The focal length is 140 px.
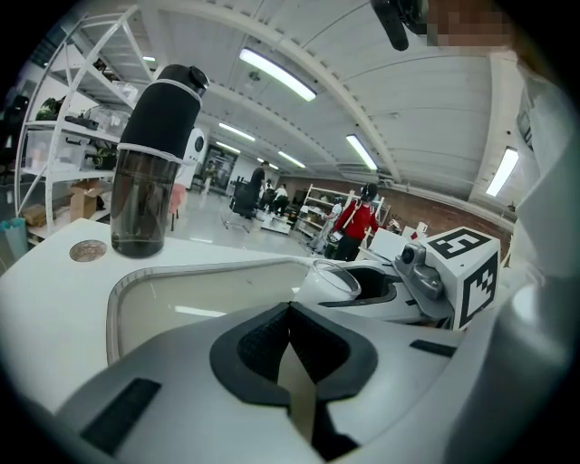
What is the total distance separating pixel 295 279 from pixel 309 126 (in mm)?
3873

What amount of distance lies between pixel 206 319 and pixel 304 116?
373.9 centimetres

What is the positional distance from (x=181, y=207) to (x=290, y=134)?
3582 millimetres

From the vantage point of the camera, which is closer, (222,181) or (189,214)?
(189,214)

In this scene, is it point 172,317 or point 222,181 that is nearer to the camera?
point 172,317

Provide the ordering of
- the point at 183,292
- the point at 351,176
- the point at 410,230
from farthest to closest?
the point at 351,176, the point at 410,230, the point at 183,292

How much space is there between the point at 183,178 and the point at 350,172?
20.246 ft

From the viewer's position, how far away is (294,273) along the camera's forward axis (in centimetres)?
29.3

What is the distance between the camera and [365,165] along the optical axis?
11.857 ft

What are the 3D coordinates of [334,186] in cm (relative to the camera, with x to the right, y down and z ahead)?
(170.6, -174.3, 481.4)

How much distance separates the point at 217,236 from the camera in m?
2.141

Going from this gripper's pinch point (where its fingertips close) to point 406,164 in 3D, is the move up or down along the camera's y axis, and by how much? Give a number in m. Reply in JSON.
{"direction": "up", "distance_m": 1.705}

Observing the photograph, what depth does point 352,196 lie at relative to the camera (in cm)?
385.2

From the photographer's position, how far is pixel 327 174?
16.058 ft

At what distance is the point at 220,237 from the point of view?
7.115ft

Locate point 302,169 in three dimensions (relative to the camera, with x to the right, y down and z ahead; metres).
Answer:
(0.516, -2.479, 5.007)

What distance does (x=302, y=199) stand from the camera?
4843mm

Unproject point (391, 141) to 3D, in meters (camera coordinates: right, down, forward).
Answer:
(2.105, -1.869, 2.110)

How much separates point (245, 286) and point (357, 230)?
5.470 feet

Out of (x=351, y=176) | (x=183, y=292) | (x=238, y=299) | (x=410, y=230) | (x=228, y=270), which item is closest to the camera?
(x=183, y=292)

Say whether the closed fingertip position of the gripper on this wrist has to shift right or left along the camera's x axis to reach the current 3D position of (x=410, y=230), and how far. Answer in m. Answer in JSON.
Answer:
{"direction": "right", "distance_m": 2.720}

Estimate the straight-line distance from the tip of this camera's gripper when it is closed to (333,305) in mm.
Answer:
34

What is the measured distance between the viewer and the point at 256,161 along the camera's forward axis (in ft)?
15.540

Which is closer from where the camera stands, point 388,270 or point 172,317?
point 172,317

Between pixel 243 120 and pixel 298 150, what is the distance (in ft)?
7.110

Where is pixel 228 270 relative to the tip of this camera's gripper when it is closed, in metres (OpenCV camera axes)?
(-0.104, 0.007, 0.096)

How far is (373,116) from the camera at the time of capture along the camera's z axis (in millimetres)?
1744
